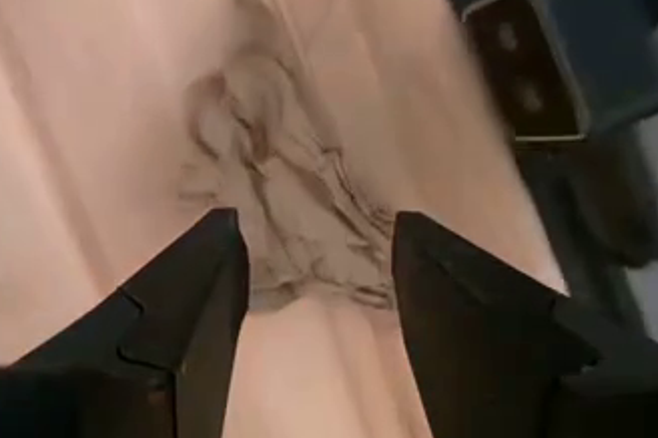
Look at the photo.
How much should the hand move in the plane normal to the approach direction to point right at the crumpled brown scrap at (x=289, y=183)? 0.2 centimeters left / 3.1 centimeters down.
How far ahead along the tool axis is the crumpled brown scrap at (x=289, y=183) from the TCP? 9.2 centimeters.
